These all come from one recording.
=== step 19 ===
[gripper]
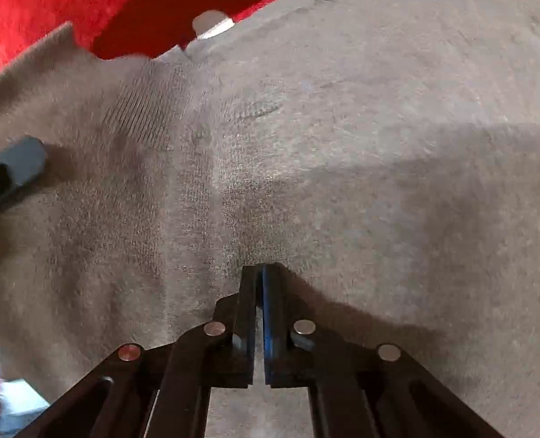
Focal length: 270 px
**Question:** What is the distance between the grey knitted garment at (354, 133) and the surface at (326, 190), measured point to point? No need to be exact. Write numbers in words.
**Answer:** three centimetres

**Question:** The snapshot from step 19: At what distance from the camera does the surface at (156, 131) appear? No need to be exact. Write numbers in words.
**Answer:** sixteen centimetres

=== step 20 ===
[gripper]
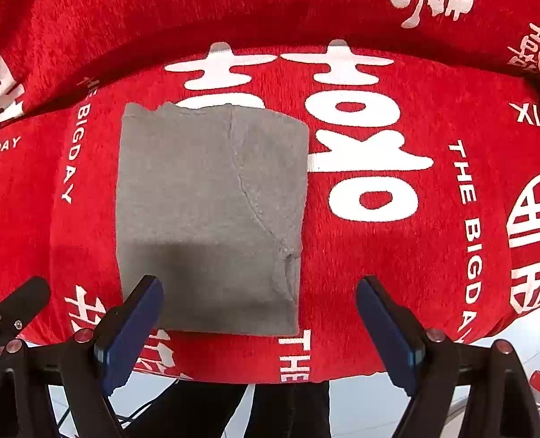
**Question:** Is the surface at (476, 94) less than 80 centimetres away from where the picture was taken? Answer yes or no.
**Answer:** yes

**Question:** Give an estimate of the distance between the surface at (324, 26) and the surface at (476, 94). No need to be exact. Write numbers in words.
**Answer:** thirty-three centimetres

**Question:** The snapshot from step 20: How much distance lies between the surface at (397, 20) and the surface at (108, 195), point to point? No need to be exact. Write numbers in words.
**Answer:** fifty-two centimetres

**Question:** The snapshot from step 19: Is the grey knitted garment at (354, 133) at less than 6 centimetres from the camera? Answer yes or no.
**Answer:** no

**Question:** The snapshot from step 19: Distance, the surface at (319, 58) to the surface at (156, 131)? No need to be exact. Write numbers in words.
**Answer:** eleven centimetres

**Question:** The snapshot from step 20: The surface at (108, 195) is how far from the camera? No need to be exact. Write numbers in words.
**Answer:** thirty-five centimetres

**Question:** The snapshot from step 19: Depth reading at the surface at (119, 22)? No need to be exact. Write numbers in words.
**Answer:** sixteen centimetres

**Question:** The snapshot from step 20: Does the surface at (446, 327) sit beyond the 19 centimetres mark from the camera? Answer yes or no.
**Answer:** yes

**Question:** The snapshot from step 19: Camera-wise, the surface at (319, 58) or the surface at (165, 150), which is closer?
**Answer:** the surface at (319, 58)

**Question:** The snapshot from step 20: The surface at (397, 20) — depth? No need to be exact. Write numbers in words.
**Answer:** thirty-one centimetres

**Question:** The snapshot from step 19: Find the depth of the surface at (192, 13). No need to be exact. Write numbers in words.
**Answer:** seventeen centimetres

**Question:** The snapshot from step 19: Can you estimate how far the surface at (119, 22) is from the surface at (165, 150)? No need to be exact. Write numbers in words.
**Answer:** thirteen centimetres

